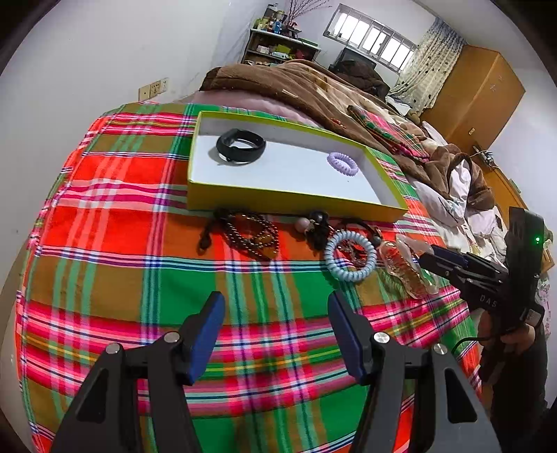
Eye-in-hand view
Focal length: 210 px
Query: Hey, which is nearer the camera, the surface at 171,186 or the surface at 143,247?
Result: the surface at 143,247
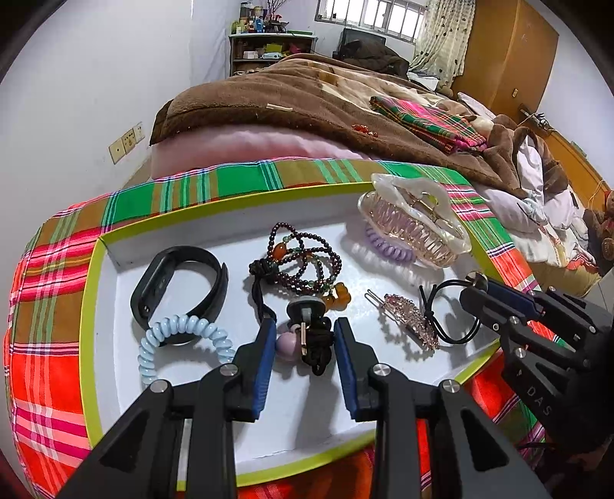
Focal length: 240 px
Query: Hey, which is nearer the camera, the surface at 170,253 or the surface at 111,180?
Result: the surface at 170,253
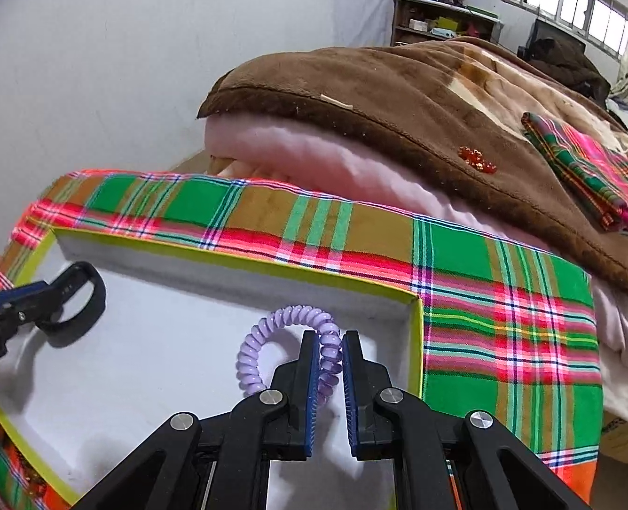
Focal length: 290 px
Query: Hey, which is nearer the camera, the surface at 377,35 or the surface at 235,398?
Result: the surface at 235,398
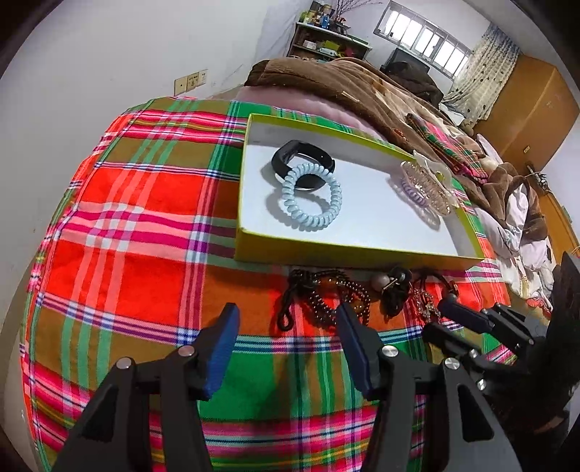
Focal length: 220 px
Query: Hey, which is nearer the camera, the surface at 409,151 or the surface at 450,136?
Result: the surface at 409,151
